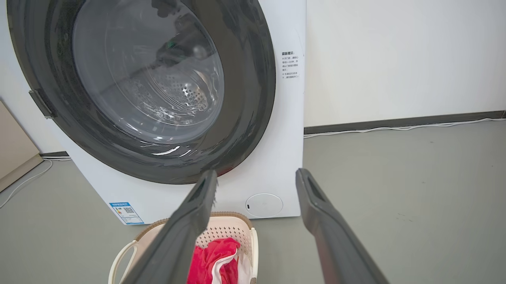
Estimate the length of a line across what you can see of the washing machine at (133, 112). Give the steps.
Real size ≈ 54.6 cm
Opposite edges: (42, 112), (303, 112)
Apparent size = 303 - 42 = 261 px
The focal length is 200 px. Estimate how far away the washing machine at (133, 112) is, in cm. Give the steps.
Distance from the camera = focal length * real size / apparent size = 200 * 54.6 / 261 = 41.8 cm
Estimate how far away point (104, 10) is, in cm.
32.8
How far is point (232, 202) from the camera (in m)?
0.57
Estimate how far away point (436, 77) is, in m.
0.80
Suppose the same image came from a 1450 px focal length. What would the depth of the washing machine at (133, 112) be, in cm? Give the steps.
Distance from the camera = focal length * real size / apparent size = 1450 * 54.6 / 261 = 303.3 cm
